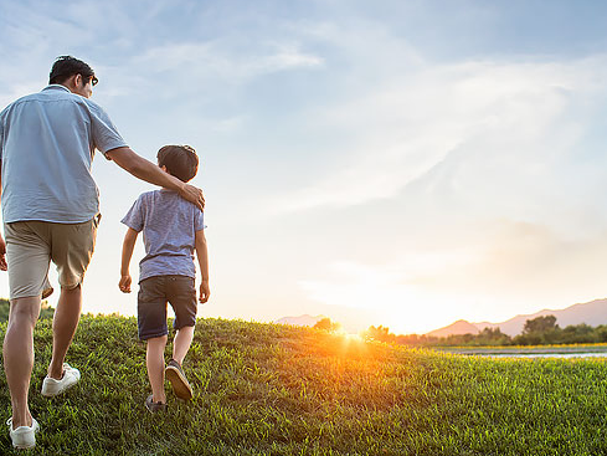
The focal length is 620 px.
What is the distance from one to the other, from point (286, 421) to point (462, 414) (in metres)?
1.64

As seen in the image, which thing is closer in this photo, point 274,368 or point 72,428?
point 72,428

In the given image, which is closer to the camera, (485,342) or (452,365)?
(452,365)

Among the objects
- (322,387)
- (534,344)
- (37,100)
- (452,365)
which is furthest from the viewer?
(534,344)

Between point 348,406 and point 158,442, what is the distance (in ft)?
5.55

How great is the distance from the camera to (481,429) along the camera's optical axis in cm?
522

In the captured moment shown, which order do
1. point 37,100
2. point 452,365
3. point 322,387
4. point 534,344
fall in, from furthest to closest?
point 534,344
point 452,365
point 322,387
point 37,100

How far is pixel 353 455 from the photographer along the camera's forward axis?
4757 millimetres

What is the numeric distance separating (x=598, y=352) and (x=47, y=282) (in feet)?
47.4

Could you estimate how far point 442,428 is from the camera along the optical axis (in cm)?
527

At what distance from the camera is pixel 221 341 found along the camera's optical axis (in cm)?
731

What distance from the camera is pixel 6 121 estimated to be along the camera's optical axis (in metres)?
4.89

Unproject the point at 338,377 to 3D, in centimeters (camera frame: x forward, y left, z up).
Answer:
(640, -37, -154)

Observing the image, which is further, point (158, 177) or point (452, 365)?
point (452, 365)

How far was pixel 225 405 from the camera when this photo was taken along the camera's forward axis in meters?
5.63

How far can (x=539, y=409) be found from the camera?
572cm

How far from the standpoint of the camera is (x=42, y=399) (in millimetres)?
5762

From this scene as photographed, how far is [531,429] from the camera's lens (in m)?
5.28

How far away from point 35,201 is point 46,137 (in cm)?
49

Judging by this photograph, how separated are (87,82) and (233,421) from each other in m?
3.09

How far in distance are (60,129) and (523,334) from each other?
22140 mm

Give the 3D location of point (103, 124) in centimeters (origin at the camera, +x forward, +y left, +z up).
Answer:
(491, 154, 80)

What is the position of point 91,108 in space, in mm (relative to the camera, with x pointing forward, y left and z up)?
(4921, 1632, 923)
